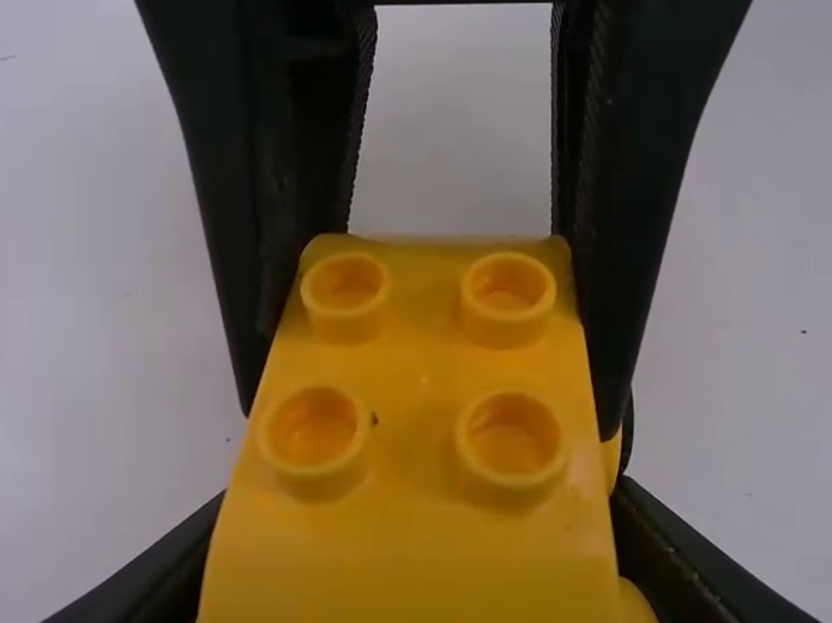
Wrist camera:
(1) I'd like the distance from the camera to the yellow studded block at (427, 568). In inches, please.
Solution: 2 in
